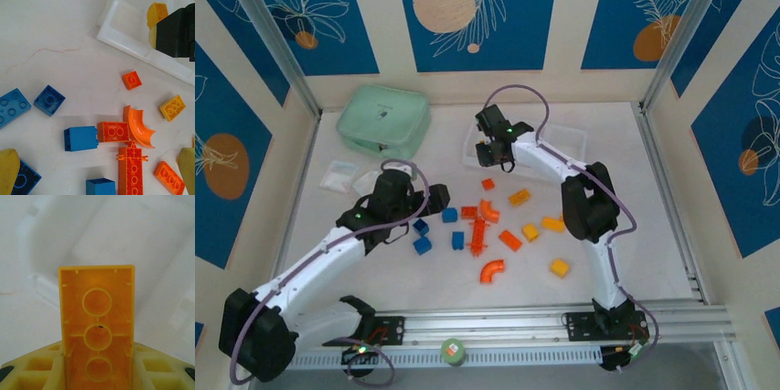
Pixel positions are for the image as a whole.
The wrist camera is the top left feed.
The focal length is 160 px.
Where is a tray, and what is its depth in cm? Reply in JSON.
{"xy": [127, 42], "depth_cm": 31.3}
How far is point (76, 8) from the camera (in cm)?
31.9
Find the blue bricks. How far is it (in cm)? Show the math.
Position in the image: (5, 107)
Edges: (0, 97), (14, 119)
Apparent size = √((14 − 0)² + (119 − 97)²) = 26 px
Actual size ≈ 3.2 cm
Distance = focal length × actual size ÷ apparent size = 160 × 3.2 ÷ 26 = 19.7 cm
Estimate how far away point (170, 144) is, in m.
0.325
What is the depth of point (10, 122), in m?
0.205
